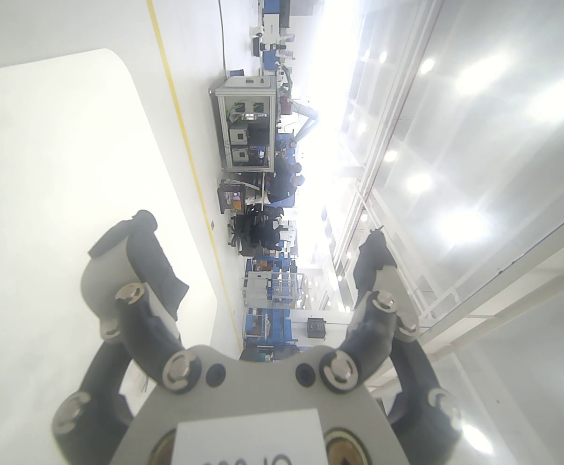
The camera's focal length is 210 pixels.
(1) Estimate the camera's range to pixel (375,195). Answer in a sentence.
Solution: Measured from the camera, pixel (375,195) is 6.67 m away.
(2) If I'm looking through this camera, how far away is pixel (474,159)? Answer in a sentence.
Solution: Seen from the camera, pixel (474,159) lies at a depth of 4.05 m.
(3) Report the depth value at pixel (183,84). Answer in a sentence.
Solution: The camera is separated from pixel (183,84) by 1.92 m.
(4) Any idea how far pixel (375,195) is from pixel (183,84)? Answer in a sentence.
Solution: Pixel (375,195) and pixel (183,84) sit about 6.09 m from each other.
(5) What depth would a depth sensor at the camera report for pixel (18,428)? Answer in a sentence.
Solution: Measured from the camera, pixel (18,428) is 0.21 m away.
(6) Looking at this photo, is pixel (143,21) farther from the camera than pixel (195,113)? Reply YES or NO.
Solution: NO.
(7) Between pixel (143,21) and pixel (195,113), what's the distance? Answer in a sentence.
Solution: The distance of pixel (143,21) from pixel (195,113) is about 0.93 m.
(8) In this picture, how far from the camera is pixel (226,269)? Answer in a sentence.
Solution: The distance between the lens and pixel (226,269) is 3.97 m.
